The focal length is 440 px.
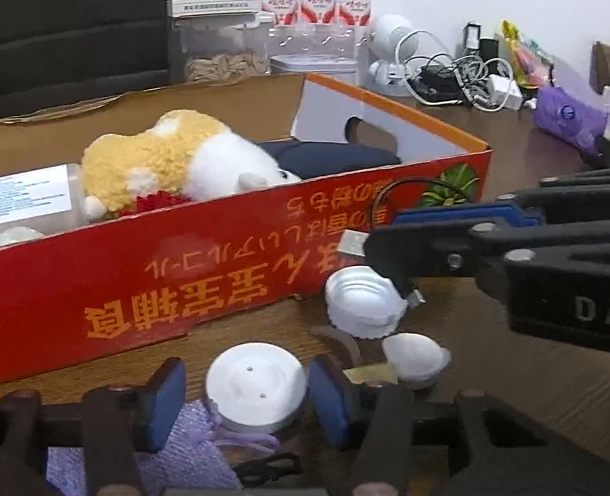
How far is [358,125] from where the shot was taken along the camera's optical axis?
35.2 centimetres

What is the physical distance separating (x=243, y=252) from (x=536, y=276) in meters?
0.124

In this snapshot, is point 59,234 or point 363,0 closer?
point 59,234

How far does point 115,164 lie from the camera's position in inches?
9.28

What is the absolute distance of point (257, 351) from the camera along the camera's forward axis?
0.170 m

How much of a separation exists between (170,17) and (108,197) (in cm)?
29.1

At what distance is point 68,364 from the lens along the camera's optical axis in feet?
0.561

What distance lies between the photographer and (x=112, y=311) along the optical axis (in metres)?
0.168

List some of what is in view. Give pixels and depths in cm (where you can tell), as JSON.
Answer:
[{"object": "purple pack", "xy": [570, 119], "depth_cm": 52.8}, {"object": "plush toy", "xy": [187, 160], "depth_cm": 25.0}, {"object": "purple mesh pouch", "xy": [158, 460]}, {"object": "small black clip", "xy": [269, 467], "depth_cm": 13.9}, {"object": "red cardboard box", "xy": [45, 314], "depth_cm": 15.1}, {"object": "white round disc", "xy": [256, 390], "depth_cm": 15.6}]

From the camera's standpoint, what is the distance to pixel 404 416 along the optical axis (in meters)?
0.087

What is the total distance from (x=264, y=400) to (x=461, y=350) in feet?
0.348

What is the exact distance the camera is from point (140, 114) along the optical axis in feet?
1.124

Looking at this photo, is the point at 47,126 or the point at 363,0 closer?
the point at 47,126

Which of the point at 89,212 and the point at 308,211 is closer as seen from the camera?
the point at 308,211

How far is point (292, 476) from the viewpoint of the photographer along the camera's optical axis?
0.457ft

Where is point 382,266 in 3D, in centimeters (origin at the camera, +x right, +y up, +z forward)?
(2.9, -0.7, 16.3)

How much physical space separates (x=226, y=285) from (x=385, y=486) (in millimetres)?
140

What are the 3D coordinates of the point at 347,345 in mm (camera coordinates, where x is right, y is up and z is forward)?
(20, -45, 200)
